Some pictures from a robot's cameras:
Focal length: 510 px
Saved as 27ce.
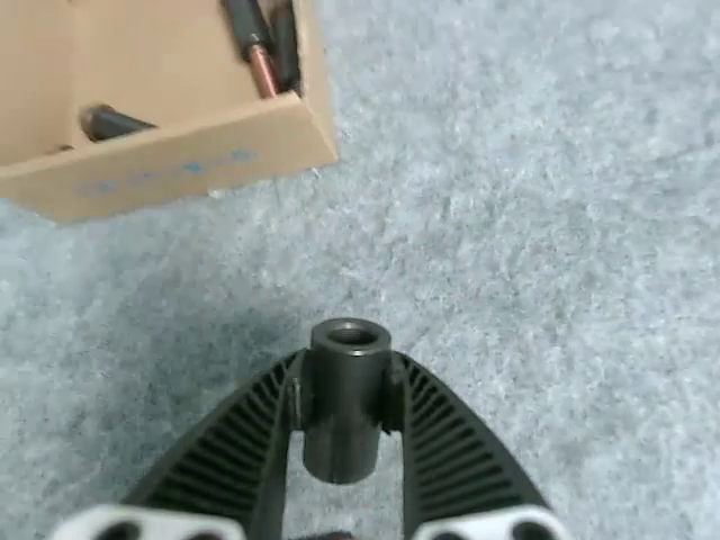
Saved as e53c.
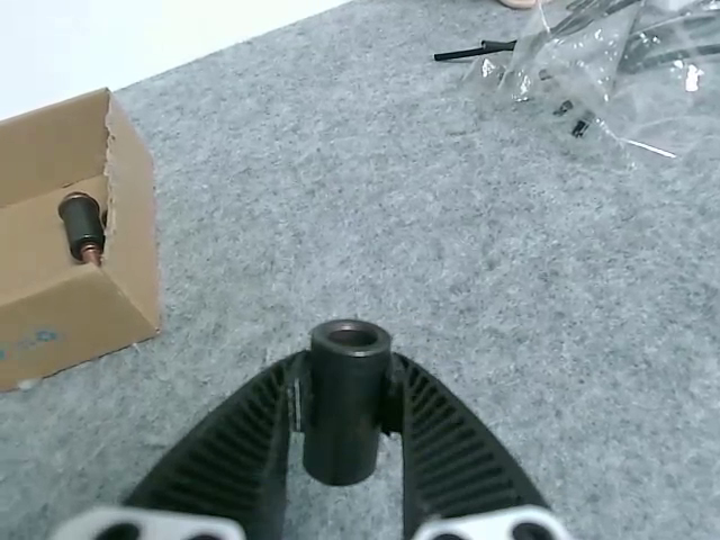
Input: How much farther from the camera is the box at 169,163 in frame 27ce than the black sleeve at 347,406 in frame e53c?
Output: 9.9 centimetres.
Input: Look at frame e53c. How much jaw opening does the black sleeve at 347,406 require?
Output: 2.1 centimetres.
